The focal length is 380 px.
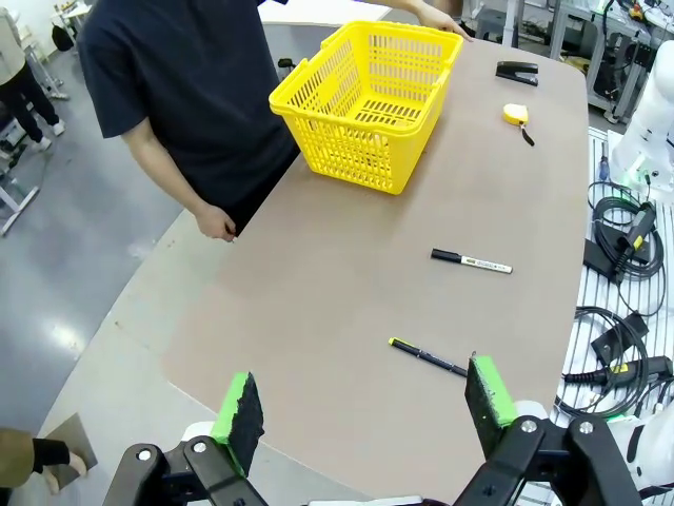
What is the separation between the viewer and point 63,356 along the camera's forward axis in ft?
5.19

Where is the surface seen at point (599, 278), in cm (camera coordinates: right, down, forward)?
(58.1, 4.9, 69.8)

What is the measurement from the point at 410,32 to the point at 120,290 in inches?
69.71

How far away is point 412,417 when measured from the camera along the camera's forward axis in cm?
48.9

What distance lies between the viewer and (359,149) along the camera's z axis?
0.60 meters

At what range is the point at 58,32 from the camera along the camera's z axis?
354.1cm

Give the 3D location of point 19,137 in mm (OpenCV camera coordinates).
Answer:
(-3227, -1213, 2778)

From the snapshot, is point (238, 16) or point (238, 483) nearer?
point (238, 483)

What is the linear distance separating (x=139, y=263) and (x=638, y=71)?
3200 millimetres

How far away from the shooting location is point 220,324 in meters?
0.60

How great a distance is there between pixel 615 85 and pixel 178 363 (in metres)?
2.83

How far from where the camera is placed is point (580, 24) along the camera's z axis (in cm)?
215.8

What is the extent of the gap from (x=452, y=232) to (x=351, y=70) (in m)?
0.42

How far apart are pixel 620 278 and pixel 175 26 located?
1.04 m

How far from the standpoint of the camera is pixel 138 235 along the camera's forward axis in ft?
6.34

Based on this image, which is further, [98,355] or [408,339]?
[98,355]

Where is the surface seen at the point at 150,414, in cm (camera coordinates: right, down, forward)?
(-78.2, 66.6, 138.0)

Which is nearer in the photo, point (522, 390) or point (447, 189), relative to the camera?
point (522, 390)

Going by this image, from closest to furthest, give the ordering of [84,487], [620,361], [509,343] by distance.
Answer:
[509,343] → [620,361] → [84,487]

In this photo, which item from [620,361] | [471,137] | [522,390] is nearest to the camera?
[522,390]

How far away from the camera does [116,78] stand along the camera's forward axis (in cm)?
56.9

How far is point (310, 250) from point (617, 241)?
0.71 m

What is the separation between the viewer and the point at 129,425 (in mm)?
1359
